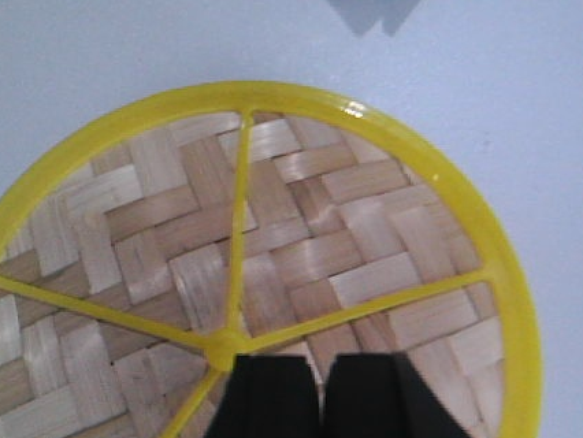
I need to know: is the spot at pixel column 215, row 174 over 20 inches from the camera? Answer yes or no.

no

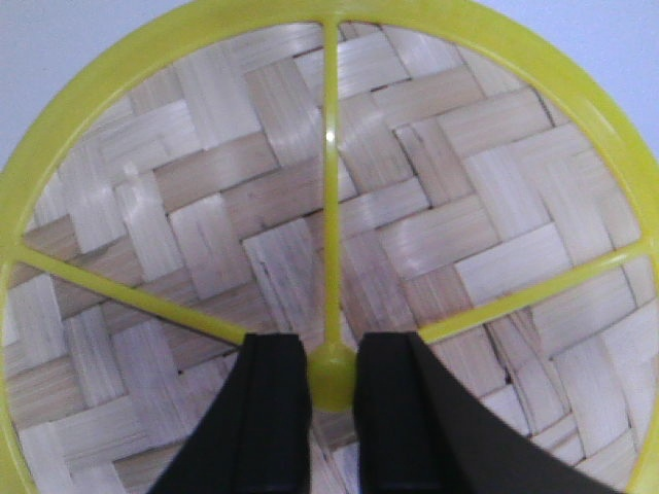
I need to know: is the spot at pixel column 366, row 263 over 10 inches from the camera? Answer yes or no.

no

